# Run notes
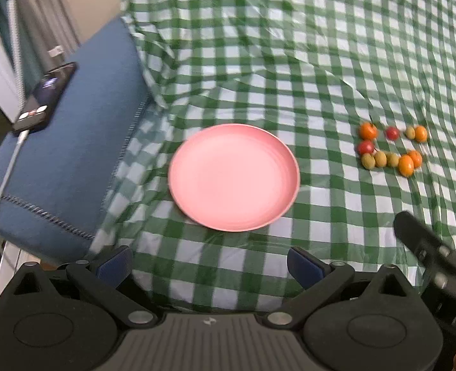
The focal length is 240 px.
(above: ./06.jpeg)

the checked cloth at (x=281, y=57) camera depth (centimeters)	51
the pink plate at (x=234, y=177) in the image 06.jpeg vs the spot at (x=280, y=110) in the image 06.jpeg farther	spot at (x=280, y=110) in the image 06.jpeg
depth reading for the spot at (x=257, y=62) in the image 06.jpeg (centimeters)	53
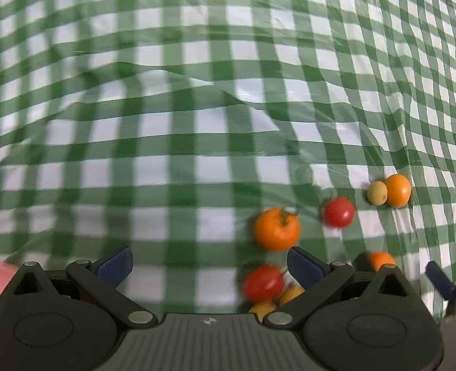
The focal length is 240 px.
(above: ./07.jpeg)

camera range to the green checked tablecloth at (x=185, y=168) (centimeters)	23
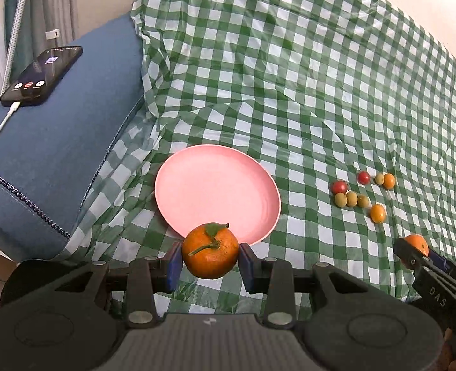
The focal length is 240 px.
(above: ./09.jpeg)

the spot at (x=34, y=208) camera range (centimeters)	17
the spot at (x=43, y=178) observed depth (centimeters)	19
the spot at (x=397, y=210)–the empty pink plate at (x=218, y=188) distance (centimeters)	44
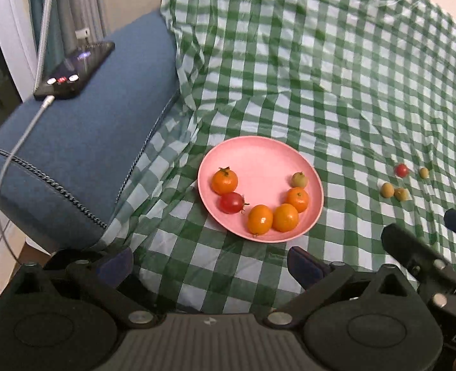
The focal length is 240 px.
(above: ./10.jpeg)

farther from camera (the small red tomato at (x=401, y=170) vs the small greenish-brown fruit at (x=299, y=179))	small red tomato
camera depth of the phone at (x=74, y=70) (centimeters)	25
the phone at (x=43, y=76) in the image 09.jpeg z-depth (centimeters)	22
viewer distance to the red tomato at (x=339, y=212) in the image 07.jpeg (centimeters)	21
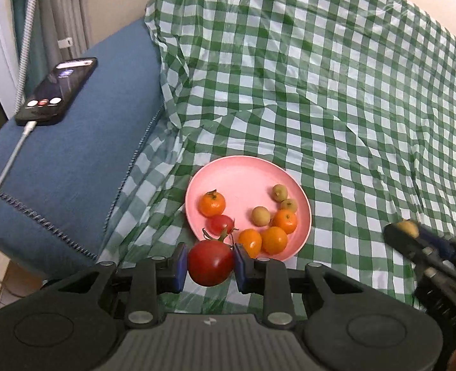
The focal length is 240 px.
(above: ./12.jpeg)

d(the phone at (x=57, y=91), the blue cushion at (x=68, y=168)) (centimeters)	12
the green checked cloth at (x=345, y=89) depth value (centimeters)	56
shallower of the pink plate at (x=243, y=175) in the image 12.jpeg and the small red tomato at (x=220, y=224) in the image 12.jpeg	small red tomato
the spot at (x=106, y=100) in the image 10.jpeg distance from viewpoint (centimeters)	26
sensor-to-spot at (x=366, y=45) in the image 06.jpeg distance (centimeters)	48
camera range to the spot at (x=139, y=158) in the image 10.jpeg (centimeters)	35
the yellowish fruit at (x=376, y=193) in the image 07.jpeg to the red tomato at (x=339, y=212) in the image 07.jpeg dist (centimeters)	7
